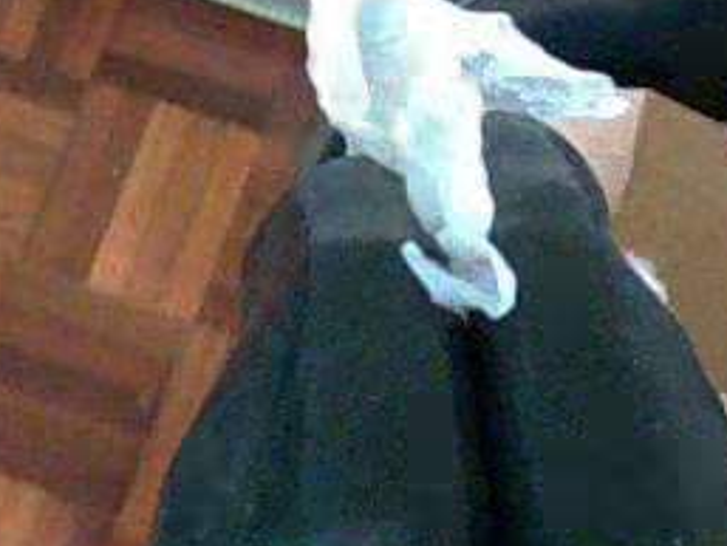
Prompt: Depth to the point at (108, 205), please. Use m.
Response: Looking through the camera, the point at (108, 205) is about 0.759 m away.

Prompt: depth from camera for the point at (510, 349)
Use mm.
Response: Looking through the camera, the point at (510, 349) is about 64 mm away.

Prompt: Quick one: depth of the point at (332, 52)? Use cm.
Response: From the lens, the point at (332, 52) is about 8.5 cm away.

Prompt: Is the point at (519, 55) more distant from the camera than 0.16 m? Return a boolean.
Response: False

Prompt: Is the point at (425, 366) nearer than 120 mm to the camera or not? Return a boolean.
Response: True

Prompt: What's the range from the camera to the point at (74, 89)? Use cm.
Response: The camera is separated from the point at (74, 89) by 76.7 cm.

